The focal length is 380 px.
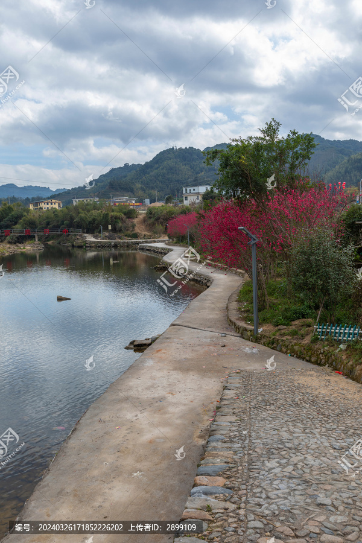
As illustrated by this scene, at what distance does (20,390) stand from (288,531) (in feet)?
34.2

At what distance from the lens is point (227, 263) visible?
1681cm

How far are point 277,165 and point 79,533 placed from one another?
17408 millimetres

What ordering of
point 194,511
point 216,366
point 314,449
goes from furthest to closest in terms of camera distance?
point 216,366, point 314,449, point 194,511

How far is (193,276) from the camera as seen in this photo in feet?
104

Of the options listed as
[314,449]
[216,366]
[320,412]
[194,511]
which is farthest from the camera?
[216,366]

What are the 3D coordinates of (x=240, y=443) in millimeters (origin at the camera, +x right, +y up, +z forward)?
(973, -2821, 6180)

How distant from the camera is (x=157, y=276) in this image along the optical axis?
36.3 m

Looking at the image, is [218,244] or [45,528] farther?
[218,244]

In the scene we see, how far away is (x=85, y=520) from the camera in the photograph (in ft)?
16.7

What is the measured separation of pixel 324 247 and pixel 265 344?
379cm

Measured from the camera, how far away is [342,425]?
6.55 meters

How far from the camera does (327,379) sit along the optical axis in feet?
29.6

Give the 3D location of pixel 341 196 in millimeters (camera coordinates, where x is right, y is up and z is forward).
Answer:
(5485, 2572, 12922)

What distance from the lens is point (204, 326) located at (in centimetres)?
1516

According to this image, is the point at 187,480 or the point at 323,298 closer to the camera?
the point at 187,480

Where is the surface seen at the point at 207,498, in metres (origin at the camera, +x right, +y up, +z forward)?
(0.34, -2.93, 4.87)

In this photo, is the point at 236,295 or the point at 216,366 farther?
the point at 236,295

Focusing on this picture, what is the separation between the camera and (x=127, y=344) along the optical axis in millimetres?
16391

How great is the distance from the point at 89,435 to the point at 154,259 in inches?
1707

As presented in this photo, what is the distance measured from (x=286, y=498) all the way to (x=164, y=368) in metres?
6.34

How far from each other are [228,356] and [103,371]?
190 inches

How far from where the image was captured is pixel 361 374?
28.9 feet
